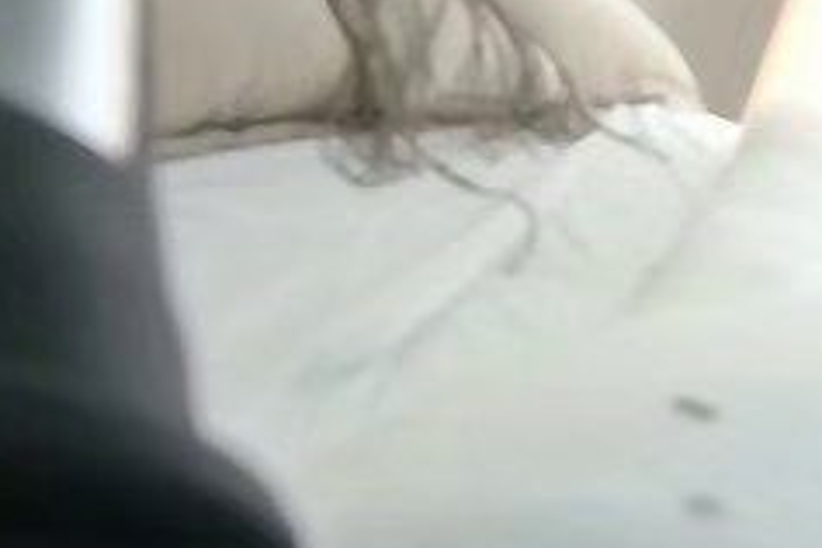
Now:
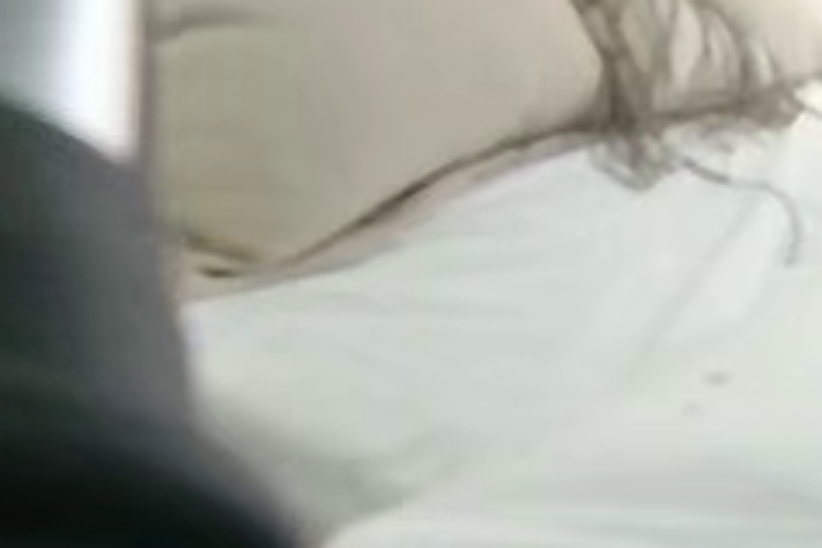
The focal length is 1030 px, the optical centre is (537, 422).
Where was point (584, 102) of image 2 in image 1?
[321, 91]
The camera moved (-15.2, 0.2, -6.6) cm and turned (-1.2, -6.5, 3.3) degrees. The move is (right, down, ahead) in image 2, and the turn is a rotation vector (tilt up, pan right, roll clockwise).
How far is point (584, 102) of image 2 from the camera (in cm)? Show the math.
Match in image 1: (321, 91)
Lens distortion: small
Without the rotation = (321, 91) rotated by (1.2, 6.5, -3.3) degrees = (421, 83)
Shift in x = 421 - 584 = -163 px
Pixels from centre = 421 - 537 = -116 px
Depth = (focal length * move right - pixels from centre * move ahead) / shift = (1030 * (-15.2) - (-116) * (-6.6)) / (-163) = (-15656 - 765.6) / (-163) = -16421.6 / (-163) = 100.7 cm
